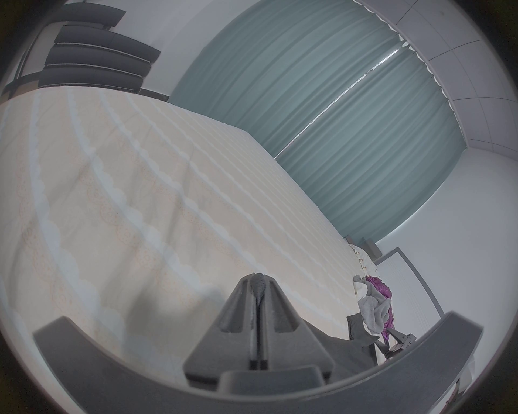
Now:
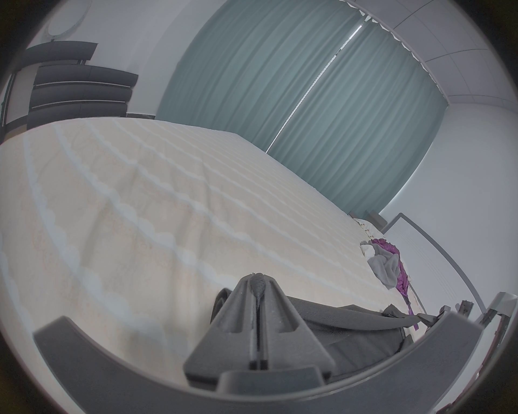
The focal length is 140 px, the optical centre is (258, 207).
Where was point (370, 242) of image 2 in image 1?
[364, 280]
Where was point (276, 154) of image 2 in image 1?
[284, 162]
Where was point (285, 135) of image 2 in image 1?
[297, 145]
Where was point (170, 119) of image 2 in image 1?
[184, 104]
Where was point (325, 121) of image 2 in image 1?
[341, 139]
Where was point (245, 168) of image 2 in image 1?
[245, 175]
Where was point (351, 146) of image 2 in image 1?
[362, 170]
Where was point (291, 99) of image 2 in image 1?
[311, 109]
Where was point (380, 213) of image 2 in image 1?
[377, 243]
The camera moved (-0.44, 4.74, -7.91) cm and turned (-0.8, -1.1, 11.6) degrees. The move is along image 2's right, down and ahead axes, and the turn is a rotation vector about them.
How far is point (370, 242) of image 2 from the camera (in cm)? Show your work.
Same point in image 1: (364, 280)
Lens distortion: too large to triangulate
Depth ≈ 61.8 cm
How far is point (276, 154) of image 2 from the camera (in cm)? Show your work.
Same point in image 1: (284, 162)
Lens distortion: small
With the camera's turn undone = (284, 162) rotated by (0.8, 1.1, -11.6) degrees = (277, 155)
Disparity in x = 277 - 276 = 1 px, too small to triangulate
Depth ≈ 153.3 cm
